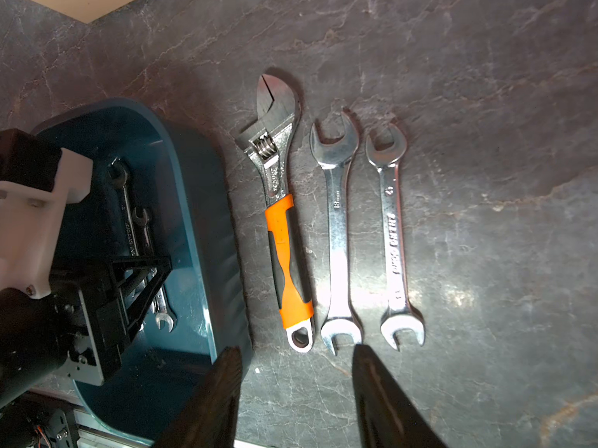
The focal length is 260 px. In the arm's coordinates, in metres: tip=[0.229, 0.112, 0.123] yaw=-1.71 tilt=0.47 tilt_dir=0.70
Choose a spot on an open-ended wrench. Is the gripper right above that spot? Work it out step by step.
Open-ended wrench: at (400, 319)
Where the gripper would land: (347, 263)
Gap right in the picture ≈ 0.040 m
Gap up in the picture ≈ -0.035 m
Picture right, in the arm's axes = (cos(yaw), sin(yaw)) = (cos(-1.71), sin(-1.71)) = (-0.139, -0.990)
Picture up, in the arm's axes = (-sin(yaw), cos(yaw)) = (0.990, -0.139)
Move = gap right × picture right + gap up × picture up = 0.040 × (-0.139, -0.990) + (-0.035) × (0.990, -0.139) = (-0.040, -0.035) m
New position = tip + move = (0.229, 0.112) + (-0.040, -0.035) = (0.189, 0.077) m
Distance to move = √((-0.040)² + (-0.035)²) = 0.053 m
Lined up (within 0.02 m)? 0.053 ≥ 0.02, so no
